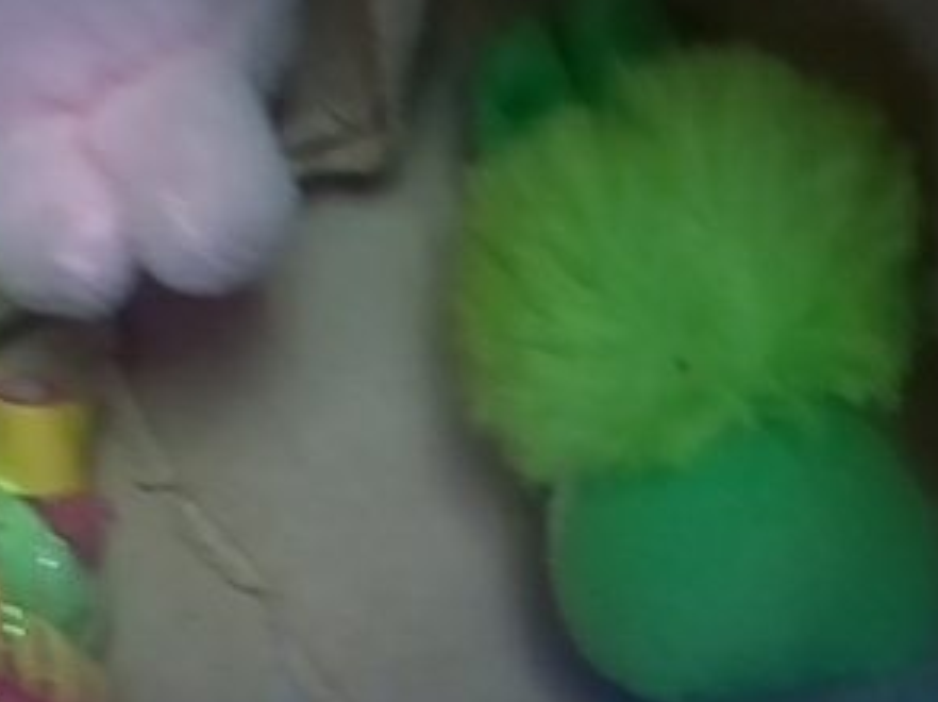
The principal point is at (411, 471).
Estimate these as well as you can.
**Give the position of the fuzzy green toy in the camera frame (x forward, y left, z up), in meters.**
(0.101, -0.026, 0.019)

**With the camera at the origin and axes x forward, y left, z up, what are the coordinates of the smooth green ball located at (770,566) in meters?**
(0.102, -0.035, -0.010)

